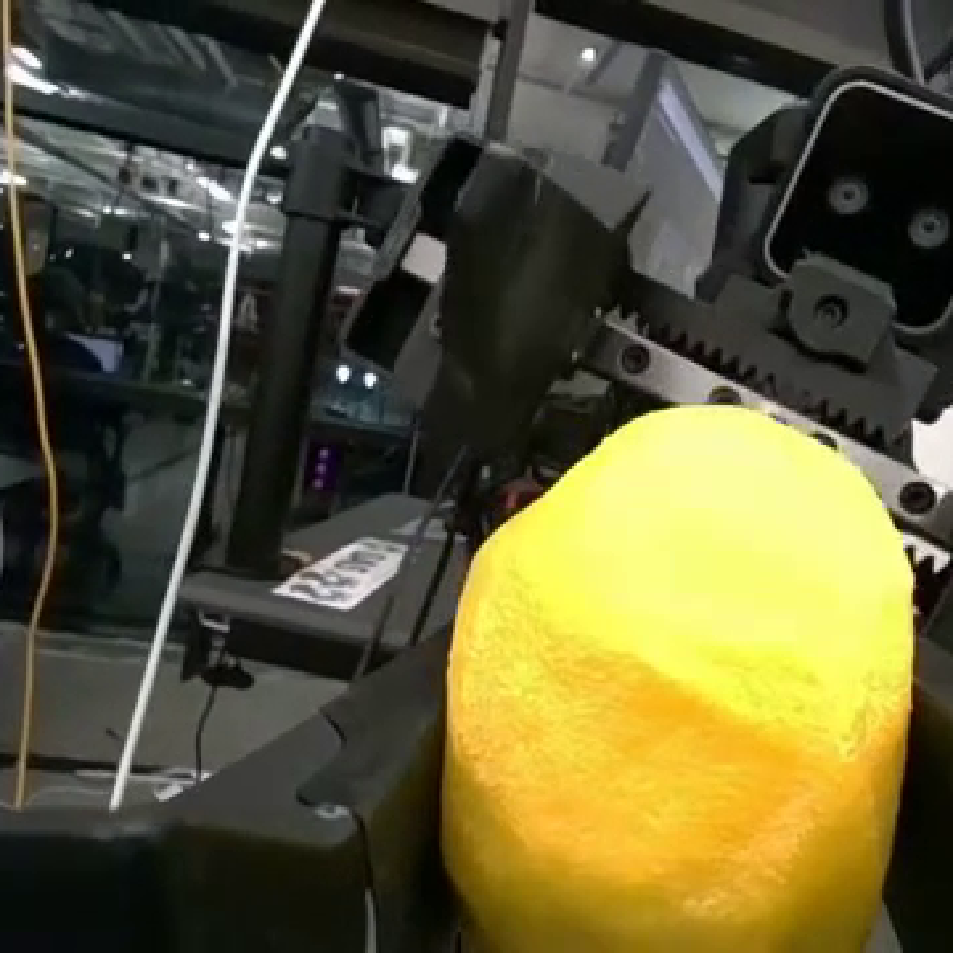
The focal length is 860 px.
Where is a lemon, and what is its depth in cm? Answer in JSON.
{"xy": [681, 652], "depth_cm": 7.0}
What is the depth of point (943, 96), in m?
0.180
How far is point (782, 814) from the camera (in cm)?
6.8
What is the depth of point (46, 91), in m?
2.434
